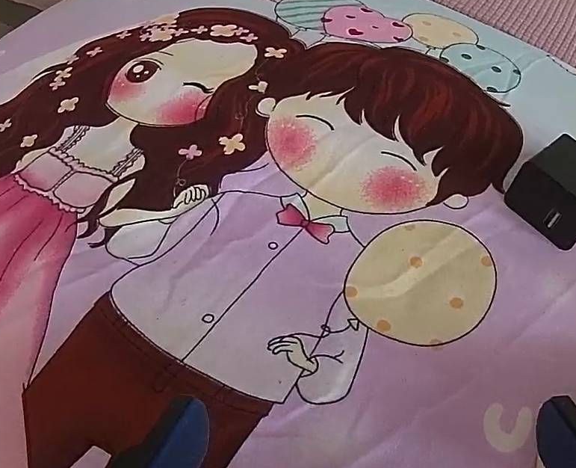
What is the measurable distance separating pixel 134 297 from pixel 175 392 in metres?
0.043

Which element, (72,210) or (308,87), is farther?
(308,87)

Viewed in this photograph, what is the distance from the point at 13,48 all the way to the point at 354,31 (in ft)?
0.847

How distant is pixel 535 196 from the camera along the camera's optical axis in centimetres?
19.2

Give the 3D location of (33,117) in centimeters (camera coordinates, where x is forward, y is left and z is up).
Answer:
(23.9, 15.5, 7.1)

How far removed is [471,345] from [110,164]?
0.613 feet

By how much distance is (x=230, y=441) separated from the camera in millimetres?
142

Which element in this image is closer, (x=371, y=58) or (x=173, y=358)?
(x=173, y=358)

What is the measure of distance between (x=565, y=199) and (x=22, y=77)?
1.081ft

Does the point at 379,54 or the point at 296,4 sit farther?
the point at 296,4

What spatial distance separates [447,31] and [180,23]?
19.2 centimetres

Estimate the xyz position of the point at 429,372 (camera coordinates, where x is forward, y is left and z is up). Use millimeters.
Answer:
(159, -52, -51)

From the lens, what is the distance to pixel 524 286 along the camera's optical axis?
180 mm

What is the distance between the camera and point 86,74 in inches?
10.10

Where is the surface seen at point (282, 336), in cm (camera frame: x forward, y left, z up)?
(16.7, 0.2, -3.8)

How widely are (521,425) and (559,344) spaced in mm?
42

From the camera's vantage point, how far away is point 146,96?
0.798 feet

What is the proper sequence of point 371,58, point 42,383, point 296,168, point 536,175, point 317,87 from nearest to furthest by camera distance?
point 42,383
point 536,175
point 296,168
point 317,87
point 371,58

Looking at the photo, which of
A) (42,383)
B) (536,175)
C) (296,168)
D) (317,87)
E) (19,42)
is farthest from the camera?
(19,42)

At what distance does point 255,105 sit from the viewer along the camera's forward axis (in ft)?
0.780

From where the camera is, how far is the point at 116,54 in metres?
0.265

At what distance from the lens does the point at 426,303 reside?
17.7 cm

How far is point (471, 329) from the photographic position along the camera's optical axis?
169 millimetres
